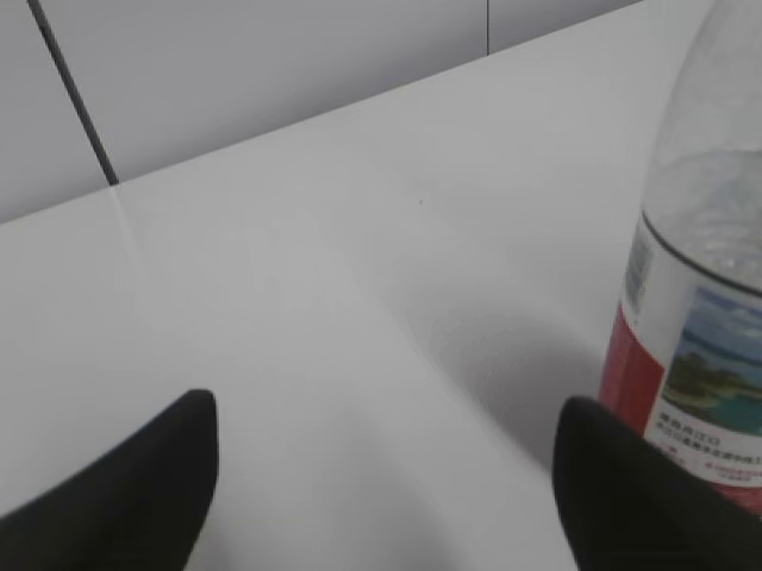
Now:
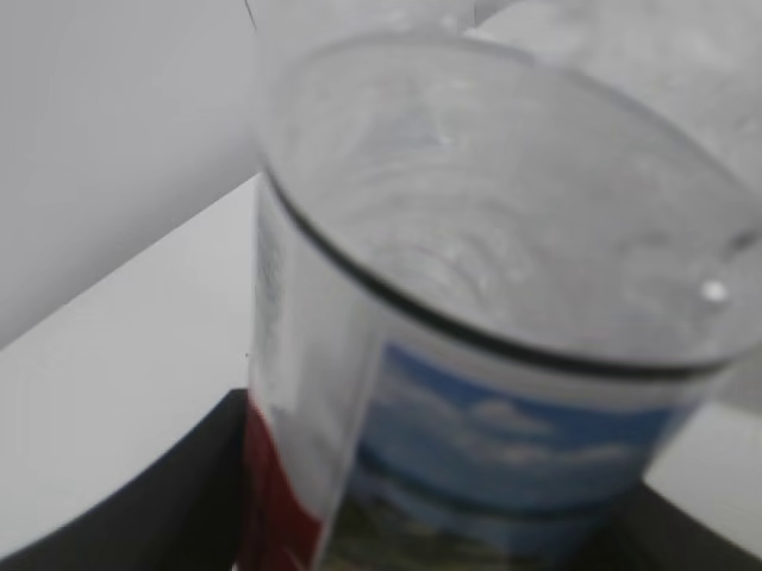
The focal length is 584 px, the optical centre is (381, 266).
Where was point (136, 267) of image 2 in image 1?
[337, 110]
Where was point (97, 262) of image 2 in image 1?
[307, 98]
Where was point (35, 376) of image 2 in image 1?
[253, 169]
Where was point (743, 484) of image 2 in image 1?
out of view
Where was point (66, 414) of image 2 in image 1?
[276, 200]
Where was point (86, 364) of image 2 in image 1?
[293, 171]
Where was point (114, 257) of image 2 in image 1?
[320, 98]
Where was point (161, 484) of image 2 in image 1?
on the gripper
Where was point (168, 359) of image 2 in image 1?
[356, 184]
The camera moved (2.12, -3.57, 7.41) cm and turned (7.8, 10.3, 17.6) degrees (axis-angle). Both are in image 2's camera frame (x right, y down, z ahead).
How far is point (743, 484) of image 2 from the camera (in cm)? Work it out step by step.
Same point in image 1: out of view, so can't triangulate
Depth ≈ 19.3 cm
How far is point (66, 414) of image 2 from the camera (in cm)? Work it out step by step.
Same point in image 1: (276, 200)
Lens distortion: small
Corrected for the turn = (276, 200) rotated by (-7.8, -10.3, -17.6) degrees = (161, 331)
Parallax in x = 161 - 66 = 95 px
Pixels from centre = 161 - 381 = -220 px
Depth = (focal length · move right - pixels from centre · move ahead) / parallax = (584 · 2.12 - (-220) · 7.41) / 95 = (1238.08 - (-1630.2)) / 95 = 2868.28 / 95 = 30.2 cm
